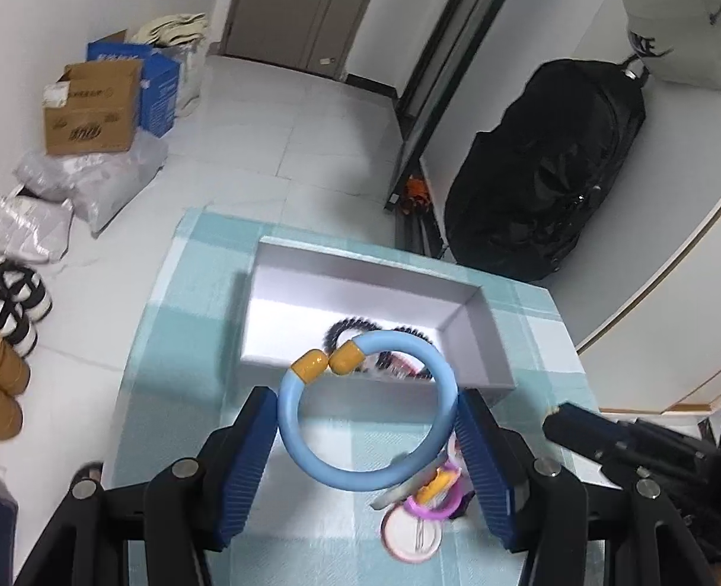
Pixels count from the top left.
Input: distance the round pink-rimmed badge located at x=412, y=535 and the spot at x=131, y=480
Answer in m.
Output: Around 0.175m.
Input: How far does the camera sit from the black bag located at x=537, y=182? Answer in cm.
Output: Around 48.8cm.
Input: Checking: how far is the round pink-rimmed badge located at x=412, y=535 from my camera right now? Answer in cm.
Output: Around 19.3cm.
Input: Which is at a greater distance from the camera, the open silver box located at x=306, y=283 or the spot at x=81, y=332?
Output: The spot at x=81, y=332.
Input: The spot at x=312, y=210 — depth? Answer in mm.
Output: Around 1099mm.
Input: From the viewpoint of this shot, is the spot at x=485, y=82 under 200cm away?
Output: Yes.
